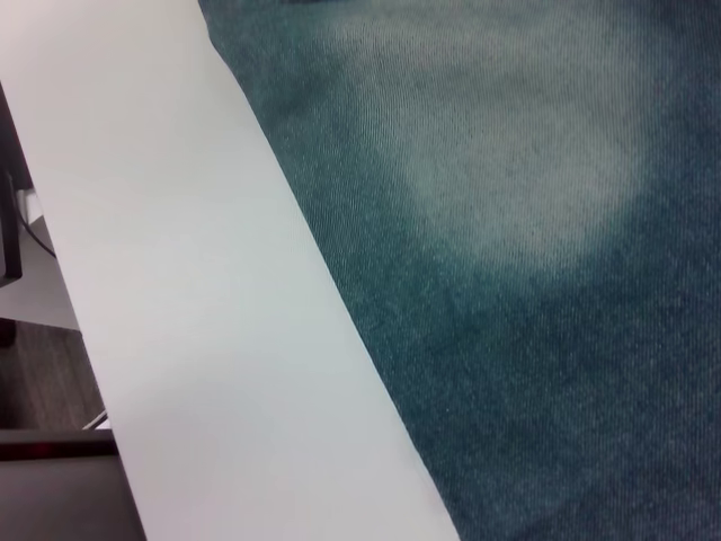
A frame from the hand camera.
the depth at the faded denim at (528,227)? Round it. about 23 cm
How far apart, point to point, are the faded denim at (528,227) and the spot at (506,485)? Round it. about 8 cm
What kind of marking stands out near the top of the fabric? There is a pale, faded patch that blends softly into the darker cloth around it.
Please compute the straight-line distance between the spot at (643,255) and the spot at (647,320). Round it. about 2 cm
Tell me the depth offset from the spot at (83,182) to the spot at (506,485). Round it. about -11 cm
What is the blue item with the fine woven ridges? It is a piece of denim, apparently part of a garment.
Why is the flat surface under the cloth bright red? It isn't red; the flat surface under the cloth is white.
